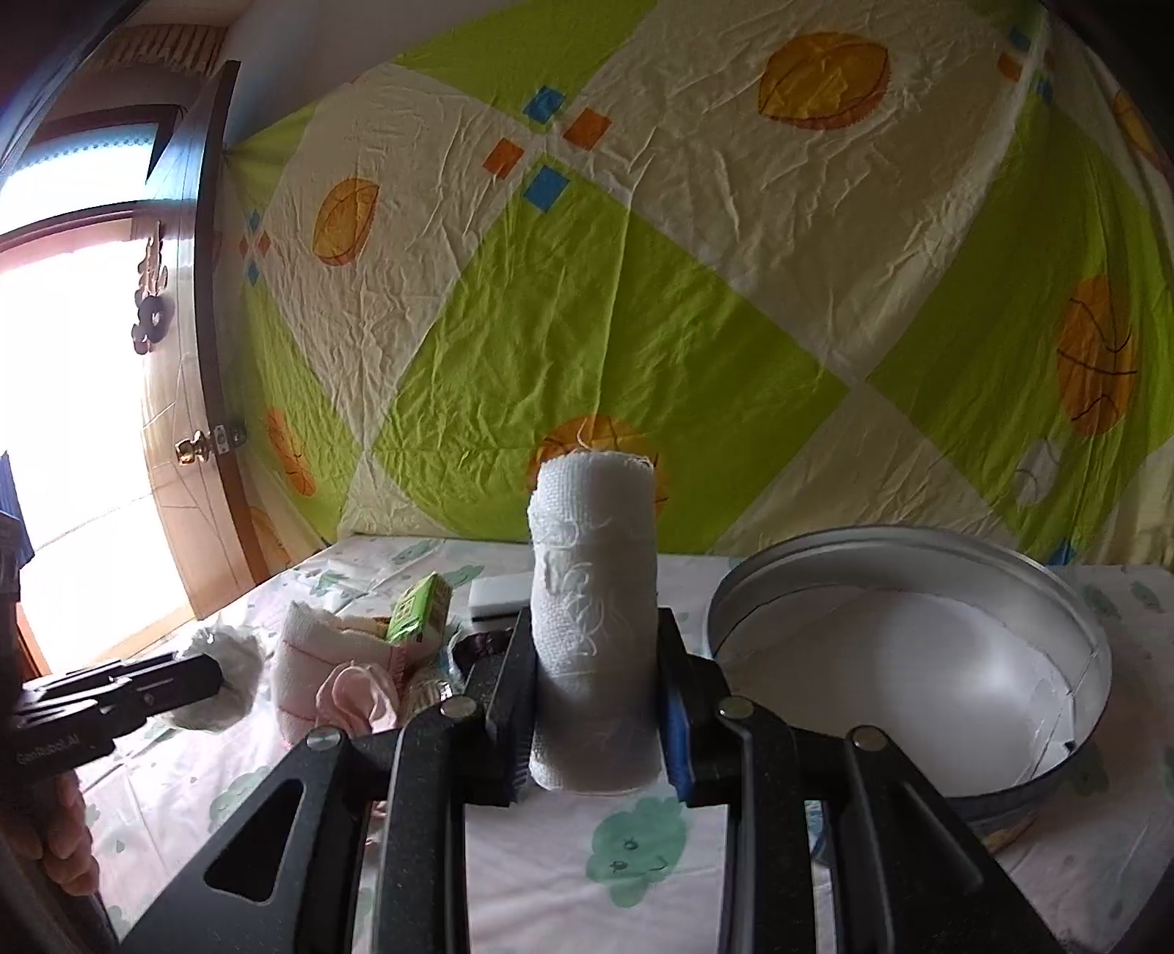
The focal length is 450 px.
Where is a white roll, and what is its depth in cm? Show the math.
Position in the image: (593, 505)
Edge pixels: (532, 623), (656, 622)
Size in pixels = √((656 − 532)² + (623 − 622)²) = 124 px
Real size ≈ 2.8 cm
Distance from the camera = focal length × real size / size in pixels = 450 × 2.8 / 124 = 10.2 cm
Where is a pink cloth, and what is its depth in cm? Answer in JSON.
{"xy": [356, 700], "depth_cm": 23.5}
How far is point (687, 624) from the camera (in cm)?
34.8
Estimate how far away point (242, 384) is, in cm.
64.6
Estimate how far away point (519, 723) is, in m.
0.079
